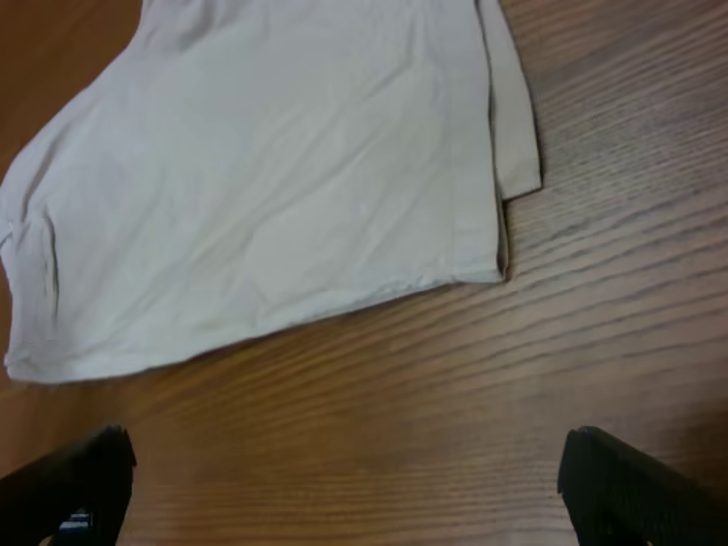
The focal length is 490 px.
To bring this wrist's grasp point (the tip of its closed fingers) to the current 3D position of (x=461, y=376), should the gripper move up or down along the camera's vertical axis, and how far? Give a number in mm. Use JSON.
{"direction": "down", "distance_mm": 27}

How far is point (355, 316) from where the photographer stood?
33.3cm

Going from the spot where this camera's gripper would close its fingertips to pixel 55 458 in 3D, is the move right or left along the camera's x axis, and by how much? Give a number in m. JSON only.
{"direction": "left", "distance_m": 0.043}

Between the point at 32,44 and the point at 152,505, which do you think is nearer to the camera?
the point at 152,505

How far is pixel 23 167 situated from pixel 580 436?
557 mm

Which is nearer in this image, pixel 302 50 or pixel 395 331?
pixel 395 331

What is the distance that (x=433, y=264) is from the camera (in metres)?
0.285

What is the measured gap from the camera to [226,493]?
379 mm

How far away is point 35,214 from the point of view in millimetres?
480

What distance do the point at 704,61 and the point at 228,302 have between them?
0.315 metres

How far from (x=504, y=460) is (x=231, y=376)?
212mm

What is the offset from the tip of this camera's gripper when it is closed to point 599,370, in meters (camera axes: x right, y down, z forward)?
(0.126, 0.016, 0.164)

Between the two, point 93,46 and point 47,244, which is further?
point 93,46

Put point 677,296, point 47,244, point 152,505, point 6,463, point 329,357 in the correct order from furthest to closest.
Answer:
point 6,463
point 47,244
point 152,505
point 329,357
point 677,296

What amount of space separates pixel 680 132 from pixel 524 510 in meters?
0.214

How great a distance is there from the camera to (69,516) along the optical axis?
0.074 metres

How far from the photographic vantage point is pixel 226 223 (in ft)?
1.222

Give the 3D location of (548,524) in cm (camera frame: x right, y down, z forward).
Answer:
(9.9, 13.5, 26.7)

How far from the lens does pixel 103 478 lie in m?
0.083

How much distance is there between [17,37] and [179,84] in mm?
355

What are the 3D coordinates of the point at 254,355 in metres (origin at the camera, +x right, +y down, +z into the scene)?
(-0.084, 0.063, 0.374)

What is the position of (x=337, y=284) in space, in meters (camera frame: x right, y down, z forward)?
(-0.017, 0.007, 0.316)

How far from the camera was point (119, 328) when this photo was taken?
1.345ft

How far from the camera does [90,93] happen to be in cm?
44.7

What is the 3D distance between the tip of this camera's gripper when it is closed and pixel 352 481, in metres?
0.254

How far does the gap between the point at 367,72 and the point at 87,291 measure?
1.047 ft

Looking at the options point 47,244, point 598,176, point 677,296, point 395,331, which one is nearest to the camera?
point 677,296
